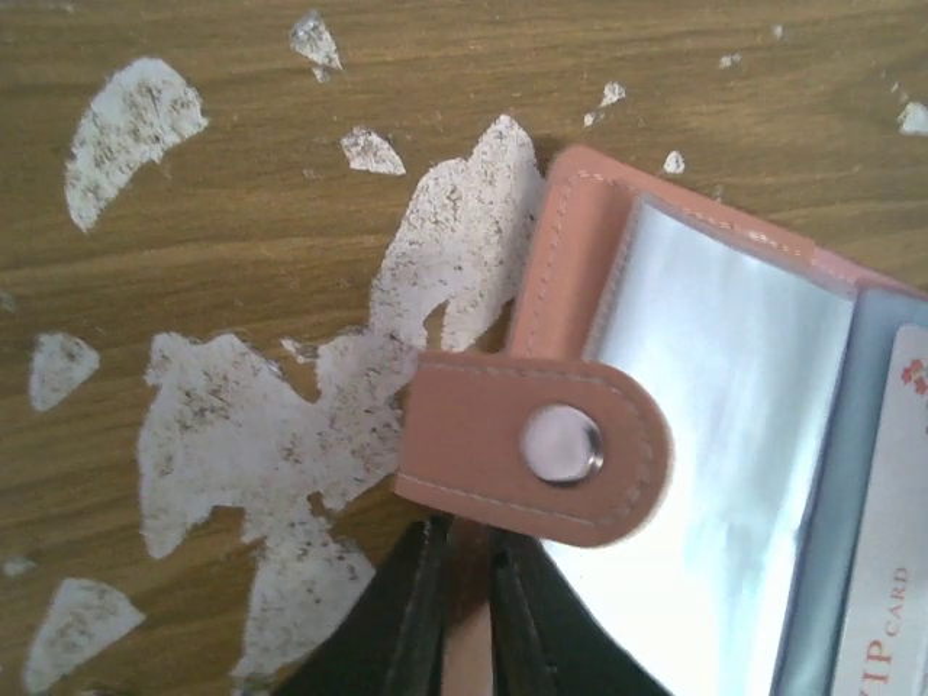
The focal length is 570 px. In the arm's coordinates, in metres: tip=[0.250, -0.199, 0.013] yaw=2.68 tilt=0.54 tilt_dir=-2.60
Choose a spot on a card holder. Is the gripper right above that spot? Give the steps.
Card holder: at (682, 319)
Going straight down, the gripper lands at: (466, 558)
Gap right in the image ≈ 0.038 m
Gap up in the image ≈ 0.040 m
Image right, in the arm's axes = (cos(yaw), sin(yaw)) = (cos(2.68), sin(2.68)) = (-0.895, 0.445)
Image up, in the arm's axes = (-sin(yaw), cos(yaw)) = (-0.445, -0.895)
Move = gap right × image right + gap up × image up = 0.038 × (-0.895, 0.445) + 0.040 × (-0.445, -0.895) = (-0.052, -0.019) m
Goal = tip + move = (0.250, -0.199) + (-0.052, -0.019) = (0.198, -0.218) m
Distance to move = √((-0.052)² + (-0.019)²) = 0.055 m
Lined up (within 0.02 m)? 0.055 ≥ 0.02, so no
